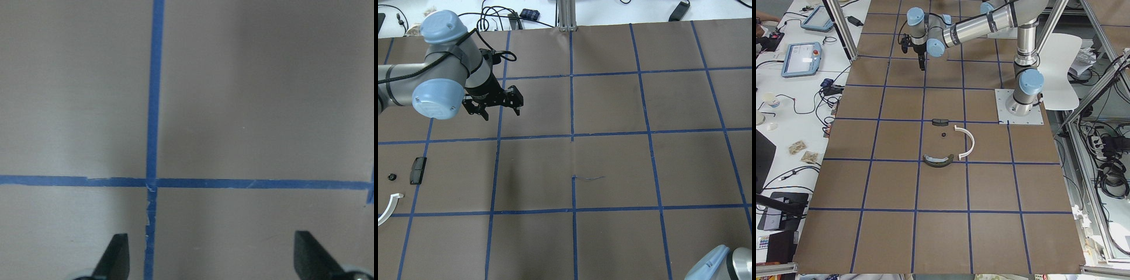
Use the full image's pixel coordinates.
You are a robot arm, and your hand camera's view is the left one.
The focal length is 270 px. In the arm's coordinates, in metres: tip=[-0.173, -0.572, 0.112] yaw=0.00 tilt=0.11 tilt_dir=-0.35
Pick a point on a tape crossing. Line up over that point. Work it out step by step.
Tape crossing: at (151, 182)
Going straight down, the gripper lands at: (189, 180)
Offset right in the image ≈ -0.039 m
Offset up in the image ≈ -0.001 m
Image right, in the arm's axes = (cos(yaw), sin(yaw)) = (cos(0.00), sin(0.00)) = (1.000, 0.000)
Image up, in the arm's axes = (-sin(yaw), cos(yaw)) = (0.000, 1.000)
Move = offset right × image right + offset up × image up = -0.039 × (1.000, 0.000) + (-0.001) × (0.000, 1.000) = (-0.039, -0.001) m
Goal = tip + move = (-0.173, -0.572) + (-0.039, -0.001) = (-0.212, -0.573) m
Length of the move = √((-0.039)² + (-0.001)²) = 0.039 m
Lined up before the move (within 0.02 m)? 0.039 ≥ 0.02, so no
